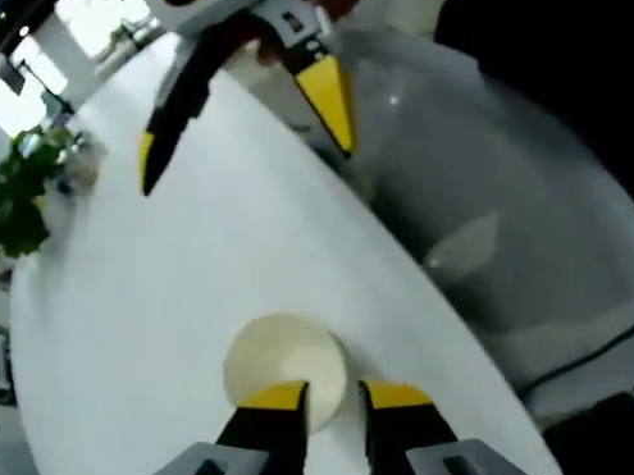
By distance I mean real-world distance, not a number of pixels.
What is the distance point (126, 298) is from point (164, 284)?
0.288 feet

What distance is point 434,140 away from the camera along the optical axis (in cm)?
23.6

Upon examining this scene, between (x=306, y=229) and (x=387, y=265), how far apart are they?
96 mm

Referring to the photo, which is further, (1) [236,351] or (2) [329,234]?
(2) [329,234]

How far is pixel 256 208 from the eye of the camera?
0.33 metres

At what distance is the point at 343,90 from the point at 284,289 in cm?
20.9

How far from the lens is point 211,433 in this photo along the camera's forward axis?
8.84 inches

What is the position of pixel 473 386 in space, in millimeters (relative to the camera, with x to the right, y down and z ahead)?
(144, 134, 194)

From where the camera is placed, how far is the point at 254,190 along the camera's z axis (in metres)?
0.34

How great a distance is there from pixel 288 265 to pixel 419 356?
0.526ft

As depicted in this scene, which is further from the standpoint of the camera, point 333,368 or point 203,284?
point 203,284

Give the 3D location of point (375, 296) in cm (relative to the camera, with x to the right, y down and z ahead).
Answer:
(5.6, 5.6, 25.3)

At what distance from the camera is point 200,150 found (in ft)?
1.35

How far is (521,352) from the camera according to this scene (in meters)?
0.19

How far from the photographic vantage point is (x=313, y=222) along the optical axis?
30.2 centimetres

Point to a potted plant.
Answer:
[12, 200]

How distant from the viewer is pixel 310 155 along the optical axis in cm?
34.5

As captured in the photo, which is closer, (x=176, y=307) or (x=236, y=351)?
(x=236, y=351)
